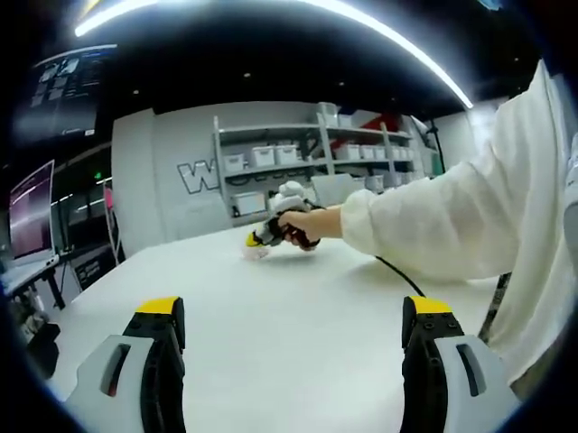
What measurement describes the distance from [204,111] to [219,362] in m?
3.23

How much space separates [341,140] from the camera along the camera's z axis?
338.6 centimetres

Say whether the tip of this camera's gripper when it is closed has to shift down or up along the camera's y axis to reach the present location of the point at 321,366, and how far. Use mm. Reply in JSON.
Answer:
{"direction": "down", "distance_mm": 90}

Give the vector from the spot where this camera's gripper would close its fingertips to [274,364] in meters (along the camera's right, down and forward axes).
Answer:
(-0.016, 0.097, 0.024)

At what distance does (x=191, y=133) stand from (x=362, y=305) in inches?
119.26

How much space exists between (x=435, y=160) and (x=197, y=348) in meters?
2.12

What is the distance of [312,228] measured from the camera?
1.239 ft

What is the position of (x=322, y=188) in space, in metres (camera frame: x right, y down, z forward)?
(0.242, -0.235, 1.537)

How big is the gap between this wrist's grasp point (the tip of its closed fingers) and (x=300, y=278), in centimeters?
23.3

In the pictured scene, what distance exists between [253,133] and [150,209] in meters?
1.73

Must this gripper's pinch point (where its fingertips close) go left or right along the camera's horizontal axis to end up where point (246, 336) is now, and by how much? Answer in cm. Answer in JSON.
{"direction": "left", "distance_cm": 5.5}

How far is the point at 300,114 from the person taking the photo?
321.0cm

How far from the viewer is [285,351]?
0.17 meters

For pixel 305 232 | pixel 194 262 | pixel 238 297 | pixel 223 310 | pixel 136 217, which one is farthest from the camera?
pixel 136 217

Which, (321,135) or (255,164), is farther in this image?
(321,135)

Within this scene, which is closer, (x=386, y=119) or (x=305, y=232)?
(x=305, y=232)

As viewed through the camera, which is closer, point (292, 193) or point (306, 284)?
point (306, 284)

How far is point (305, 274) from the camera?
361 millimetres

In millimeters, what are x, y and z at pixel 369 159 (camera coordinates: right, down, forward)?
(1376, -1037, 3139)

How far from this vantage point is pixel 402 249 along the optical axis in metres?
0.25

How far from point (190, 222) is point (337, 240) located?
1175 millimetres

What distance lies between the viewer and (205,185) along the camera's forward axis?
8.300 feet

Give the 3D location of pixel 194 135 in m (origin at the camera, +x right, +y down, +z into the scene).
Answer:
(-1.475, -1.218, 2.416)

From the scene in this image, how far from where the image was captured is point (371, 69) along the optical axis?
2336 mm

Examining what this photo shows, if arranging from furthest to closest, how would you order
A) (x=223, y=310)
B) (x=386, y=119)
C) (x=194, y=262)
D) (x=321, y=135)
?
(x=386, y=119), (x=321, y=135), (x=194, y=262), (x=223, y=310)

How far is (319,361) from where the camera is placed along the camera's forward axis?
146mm

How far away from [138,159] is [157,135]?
1.653 feet
